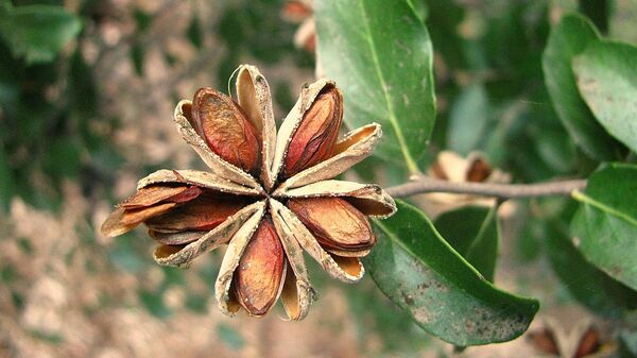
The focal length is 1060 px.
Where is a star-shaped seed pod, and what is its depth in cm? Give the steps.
Location: (261, 194)
Edges: (104, 222), (380, 188)
Apparent size = √((380 - 104)² + (222 - 188)²) = 278 px
Actual size ≈ 3.9 cm
Distance = focal length · actual size / apparent size = 1060 · 3.9 / 278 = 14.9 cm
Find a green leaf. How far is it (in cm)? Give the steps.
Location: (443, 284)
Edges: (375, 224), (515, 337)
Apparent size = √((515 - 375)² + (337 - 224)²) = 180 px
Actual size ≈ 2.7 cm
Distance = focal length · actual size / apparent size = 1060 · 2.7 / 180 = 15.9 cm
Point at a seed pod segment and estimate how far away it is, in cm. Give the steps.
Location: (260, 271)
Edges: (253, 314), (269, 218)
Apparent size = √((269 - 253)² + (314 - 218)²) = 97 px
Actual size ≈ 1.4 cm
Distance = focal length · actual size / apparent size = 1060 · 1.4 / 97 = 15.3 cm
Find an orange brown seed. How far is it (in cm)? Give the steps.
Location: (196, 215)
Edges: (148, 226), (245, 203)
Apparent size = √((245 - 148)² + (226 - 203)²) = 100 px
Actual size ≈ 1.4 cm
Distance = focal length · actual size / apparent size = 1060 · 1.4 / 100 = 14.8 cm
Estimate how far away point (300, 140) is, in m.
0.155
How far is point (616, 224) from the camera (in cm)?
17.2
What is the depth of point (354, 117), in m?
0.179
